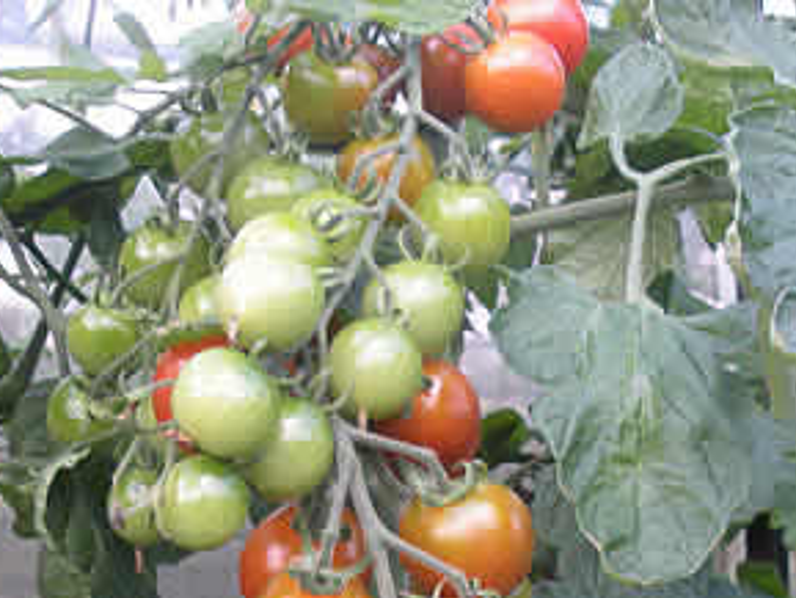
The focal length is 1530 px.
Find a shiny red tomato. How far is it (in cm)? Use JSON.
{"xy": [472, 538], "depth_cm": 36.4}
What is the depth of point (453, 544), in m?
0.36
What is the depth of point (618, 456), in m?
0.37
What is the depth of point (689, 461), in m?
0.38
